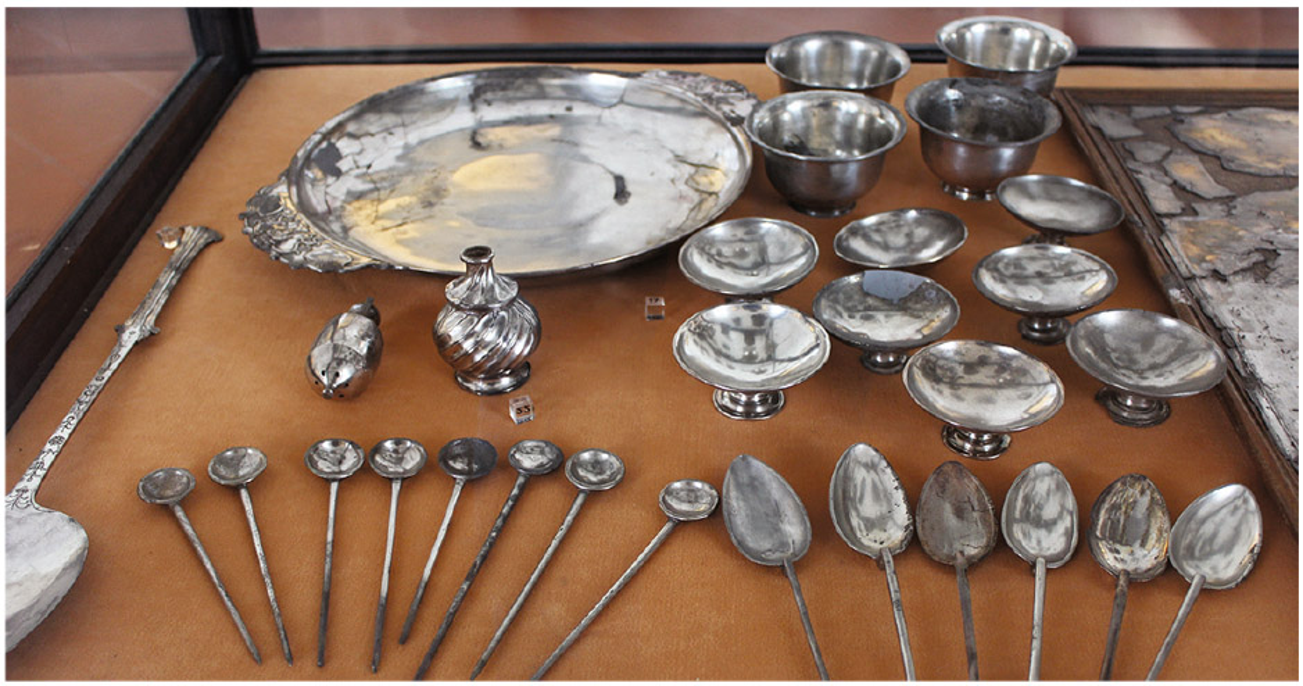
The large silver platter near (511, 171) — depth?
The depth is 47.0 in.
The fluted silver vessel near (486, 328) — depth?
The depth is 36.8 in.
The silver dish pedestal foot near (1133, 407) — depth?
The depth is 37.2 in.
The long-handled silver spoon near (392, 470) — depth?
The depth is 35.6 in.
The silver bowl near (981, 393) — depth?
The depth is 36.3 in.
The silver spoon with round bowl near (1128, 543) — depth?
The depth is 33.4 in.
